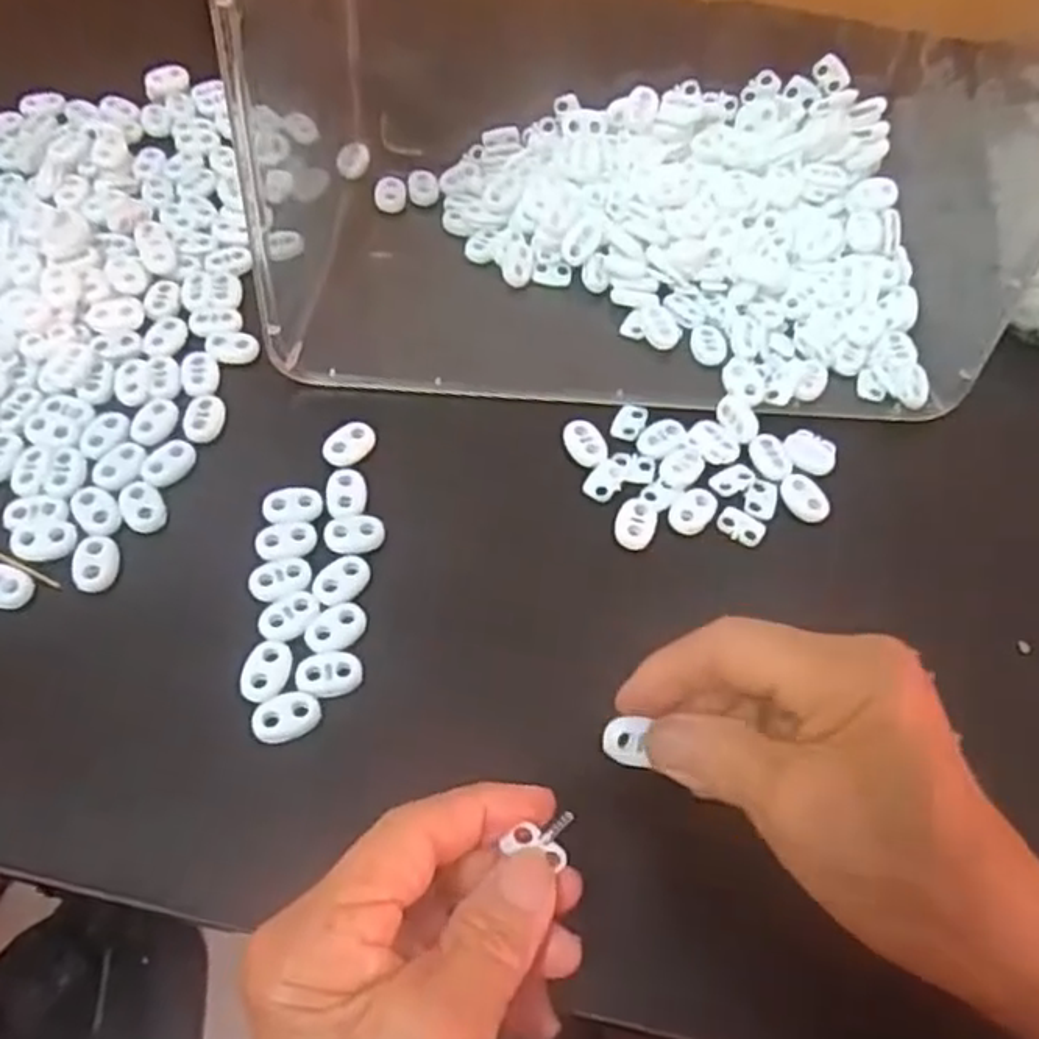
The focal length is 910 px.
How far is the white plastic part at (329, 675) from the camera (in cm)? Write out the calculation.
Opposite edges: (294, 680), (363, 670)
Real size ≈ 2.4 cm
Size in pixels = √((363 − 294)² + (680 − 670)²) = 70 px
Distance from the camera = focal length × real size ÷ size in pixels = 910 × 2.4 ÷ 70 = 31.2 cm
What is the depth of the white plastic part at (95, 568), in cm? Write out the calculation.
Opposite edges: (95, 535), (95, 594)
Real size ≈ 2.2 cm
Size in pixels = 594 − 535 = 59 px
Distance from the camera = focal length × real size ÷ size in pixels = 910 × 2.2 ÷ 59 = 33.9 cm
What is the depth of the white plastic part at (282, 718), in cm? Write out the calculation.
Opposite edges: (251, 729), (321, 706)
Real size ≈ 2.5 cm
Size in pixels = √((321 − 251)² + (729 − 706)²) = 74 px
Distance from the camera = focal length × real size ÷ size in pixels = 910 × 2.5 ÷ 74 = 30.7 cm
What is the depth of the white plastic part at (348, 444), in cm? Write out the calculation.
Opposite edges: (322, 444), (376, 444)
Real size ≈ 2.2 cm
Size in pixels = 376 − 322 = 54 px
Distance from the camera = focal length × real size ÷ size in pixels = 910 × 2.2 ÷ 54 = 37.1 cm
